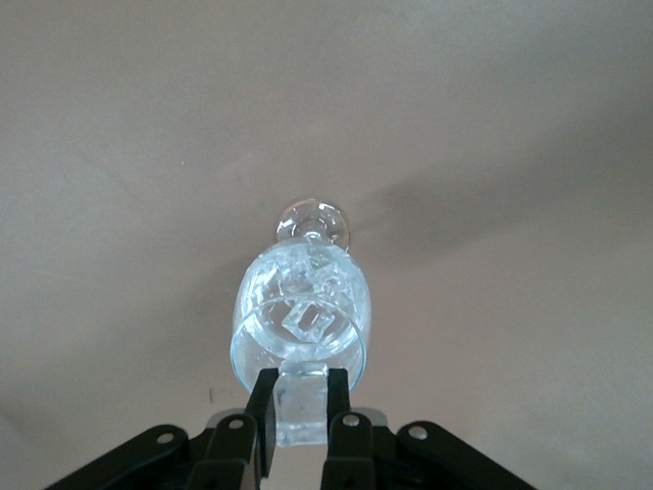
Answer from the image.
Estimate the distance between the camera and the surface at (593, 262). Measure in cm.
Answer: about 37.8 cm
Estimate the distance between the camera and the surface at (41, 422). Measure in cm.
Answer: about 44.9 cm
Estimate the distance between the camera and the surface at (64, 302). Measure in cm.
Answer: about 39.9 cm
Estimate the distance between the camera and the surface at (356, 144). Measure in cm.
Answer: about 34.6 cm
Estimate the distance between the camera and the surface at (512, 237). Measure in cm.
Answer: about 37.1 cm
Estimate the distance between the camera and the surface at (404, 194). Measure in cm.
Answer: about 36.0 cm
